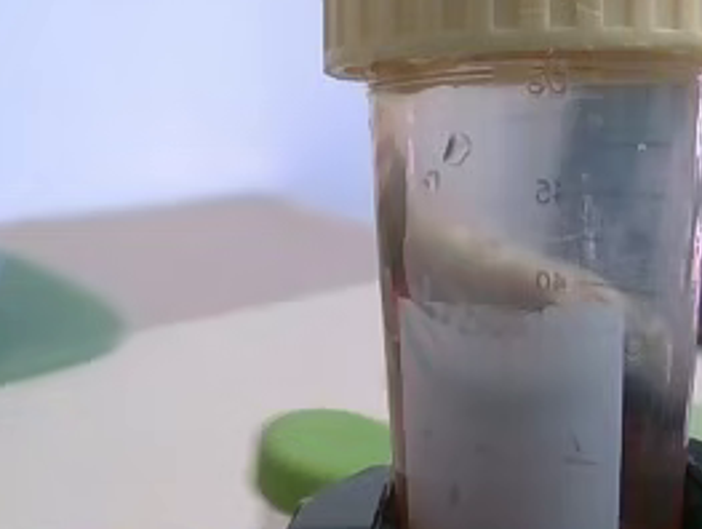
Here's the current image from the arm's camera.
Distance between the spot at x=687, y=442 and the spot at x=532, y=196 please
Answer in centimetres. 2.5 centimeters.
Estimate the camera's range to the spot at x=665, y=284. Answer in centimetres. 7.6 centimeters.
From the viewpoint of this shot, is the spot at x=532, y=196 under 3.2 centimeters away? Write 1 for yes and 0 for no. 0
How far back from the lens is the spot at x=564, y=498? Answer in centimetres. 7.5 centimeters.
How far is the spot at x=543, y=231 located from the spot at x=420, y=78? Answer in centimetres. 1.4 centimeters.
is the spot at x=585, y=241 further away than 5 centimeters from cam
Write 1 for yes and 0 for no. 1
